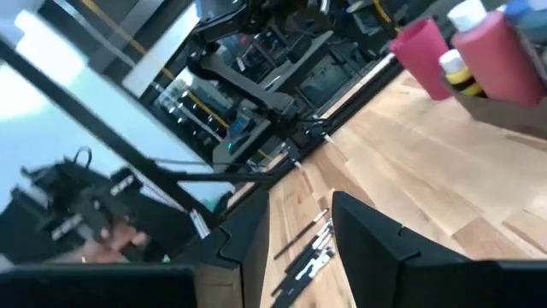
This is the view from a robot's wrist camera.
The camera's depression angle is 16°.
